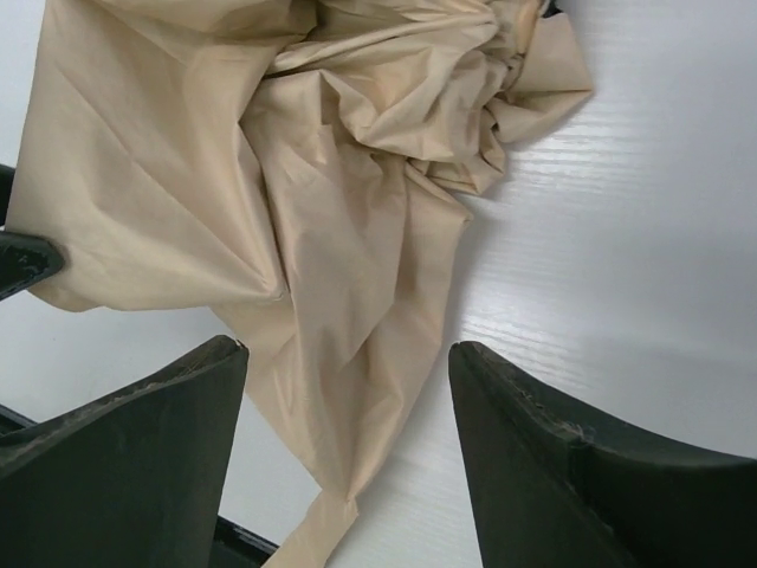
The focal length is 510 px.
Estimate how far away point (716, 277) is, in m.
0.212
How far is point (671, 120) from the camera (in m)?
0.212
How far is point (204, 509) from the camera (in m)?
0.112
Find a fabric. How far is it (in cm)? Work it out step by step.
Position in the image: (258, 133)
Edge pixels: (34, 79), (445, 305)
Apparent size = √((445 − 34)² + (305 − 79)²) = 469 px
True size ≈ 19.4 cm
Distance from the camera = focal length × true size ÷ apparent size = 510 × 19.4 ÷ 469 = 21.1 cm
